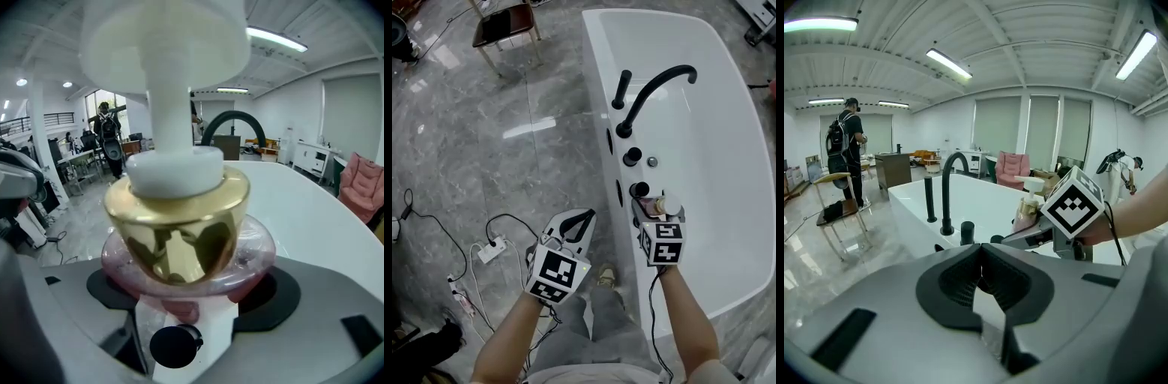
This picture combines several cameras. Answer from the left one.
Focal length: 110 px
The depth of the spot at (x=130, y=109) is 471 centimetres.
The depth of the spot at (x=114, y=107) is 492 centimetres.
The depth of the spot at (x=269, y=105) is 336 centimetres.
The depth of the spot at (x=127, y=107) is 467 centimetres.
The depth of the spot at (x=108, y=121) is 163 centimetres.
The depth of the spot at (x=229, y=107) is 464 centimetres.
